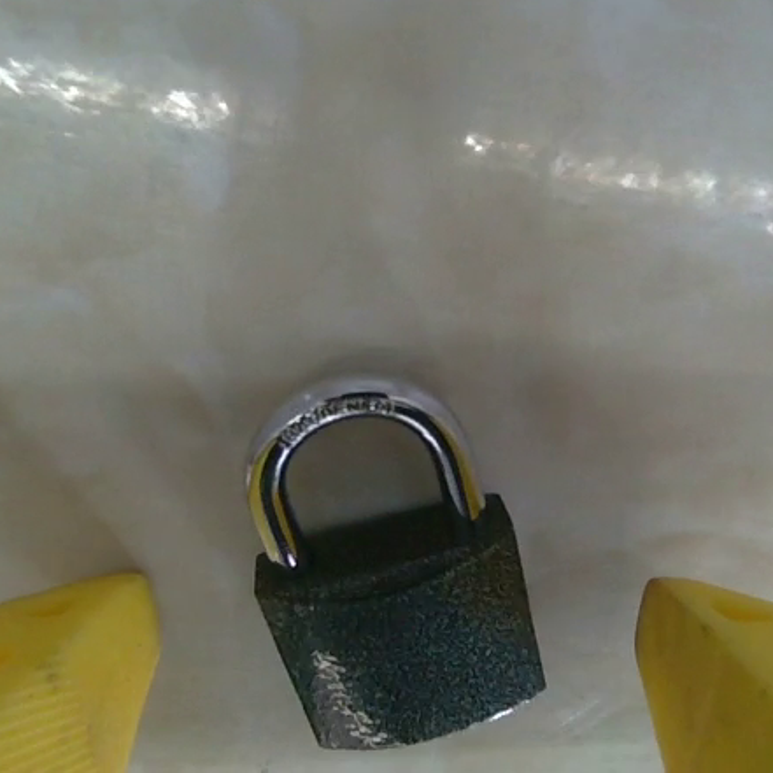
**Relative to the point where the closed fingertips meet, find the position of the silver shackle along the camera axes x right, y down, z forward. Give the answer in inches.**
(-0.3, -1.2, -0.7)

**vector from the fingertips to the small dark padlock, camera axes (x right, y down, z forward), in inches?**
(0.0, -0.2, -0.5)

